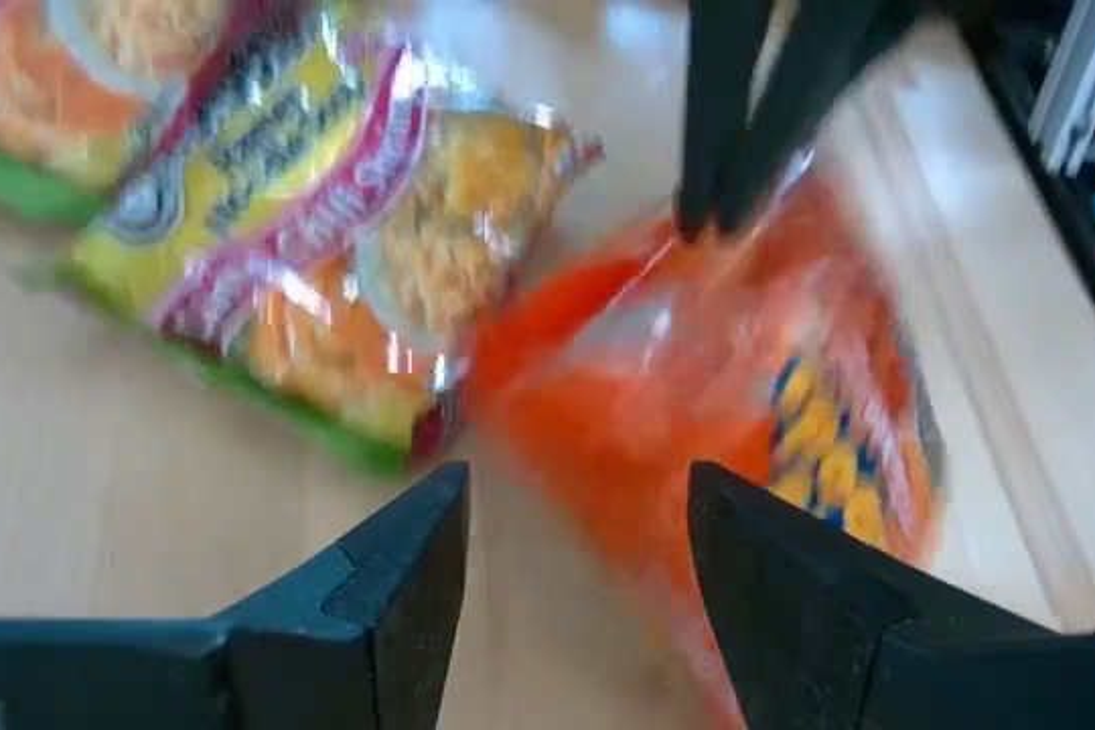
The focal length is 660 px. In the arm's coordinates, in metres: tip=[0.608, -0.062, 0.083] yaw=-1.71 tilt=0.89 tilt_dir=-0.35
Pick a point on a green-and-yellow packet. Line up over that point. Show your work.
Green-and-yellow packet: at (317, 224)
Going straight down, the gripper lands at: (485, 579)
Error right in the picture ≈ -0.055 m
Error up in the picture ≈ 0.079 m
Picture right, in the arm's axes = (cos(yaw), sin(yaw)) = (cos(-1.71), sin(-1.71)) = (-0.139, -0.990)
Picture up, in the arm's axes = (-sin(yaw), cos(yaw)) = (0.990, -0.139)
Move = error right × picture right + error up × picture up = -0.055 × (-0.139, -0.990) + 0.079 × (0.990, -0.139) = (0.086, 0.043) m
Target = tip + move = (0.608, -0.062) + (0.086, 0.043) = (0.694, -0.019) m
Length of the move = √(0.086² + 0.043²) = 0.096 m
Lined up before the move (within 0.02 m)? 0.096 ≥ 0.02, so no
